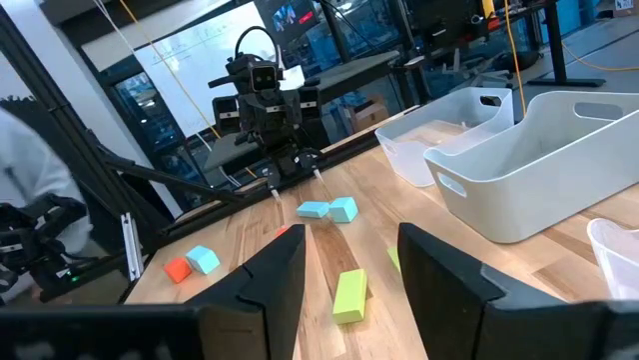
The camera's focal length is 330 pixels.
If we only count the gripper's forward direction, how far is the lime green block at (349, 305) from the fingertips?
16.8 cm
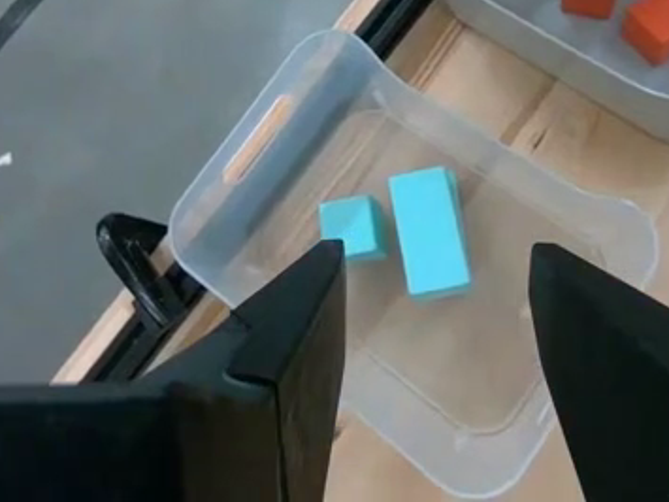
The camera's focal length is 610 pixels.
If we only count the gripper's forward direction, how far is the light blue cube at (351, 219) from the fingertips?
19.4 cm
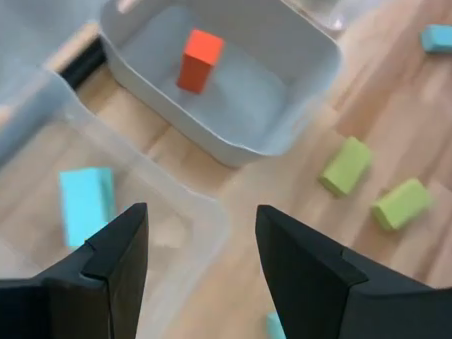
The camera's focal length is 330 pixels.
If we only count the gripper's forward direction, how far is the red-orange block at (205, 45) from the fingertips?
21.0 cm
